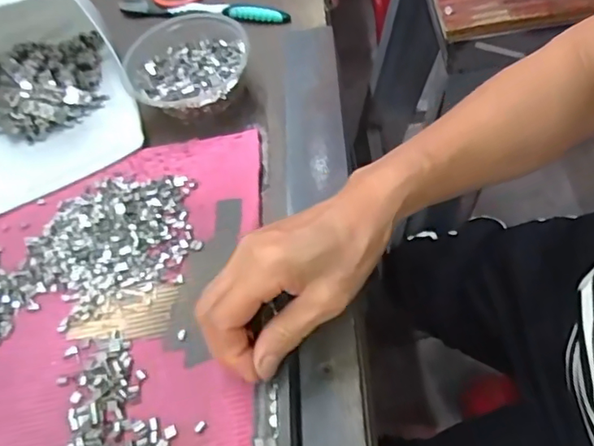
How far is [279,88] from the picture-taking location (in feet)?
1.61

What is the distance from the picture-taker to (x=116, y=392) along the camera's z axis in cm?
37.4

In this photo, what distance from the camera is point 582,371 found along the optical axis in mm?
404

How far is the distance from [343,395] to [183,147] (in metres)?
0.24

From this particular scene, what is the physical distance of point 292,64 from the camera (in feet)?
1.65

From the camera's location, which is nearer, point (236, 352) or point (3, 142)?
point (236, 352)

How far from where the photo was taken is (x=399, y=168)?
337 mm

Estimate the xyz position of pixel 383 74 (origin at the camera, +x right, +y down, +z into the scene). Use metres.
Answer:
(0.159, -0.274, 0.977)

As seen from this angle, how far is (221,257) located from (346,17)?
1.36m

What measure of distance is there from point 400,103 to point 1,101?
74.7 cm

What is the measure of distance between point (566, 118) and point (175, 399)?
12.46 inches

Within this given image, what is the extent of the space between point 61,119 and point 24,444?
0.876ft

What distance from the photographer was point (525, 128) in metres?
0.36

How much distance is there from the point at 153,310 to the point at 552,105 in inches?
12.15

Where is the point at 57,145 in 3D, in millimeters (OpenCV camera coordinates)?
(-204, -68, 499)

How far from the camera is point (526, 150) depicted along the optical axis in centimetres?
36.4

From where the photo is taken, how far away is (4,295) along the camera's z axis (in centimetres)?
42.8

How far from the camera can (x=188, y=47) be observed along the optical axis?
0.50m

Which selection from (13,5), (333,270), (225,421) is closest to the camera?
(333,270)

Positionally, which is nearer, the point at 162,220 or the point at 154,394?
the point at 154,394

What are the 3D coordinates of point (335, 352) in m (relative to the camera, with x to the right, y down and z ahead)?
(0.026, 0.084, 0.370)

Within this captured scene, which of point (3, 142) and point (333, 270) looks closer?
point (333, 270)

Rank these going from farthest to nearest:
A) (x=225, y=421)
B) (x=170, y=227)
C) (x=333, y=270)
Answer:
(x=170, y=227), (x=225, y=421), (x=333, y=270)
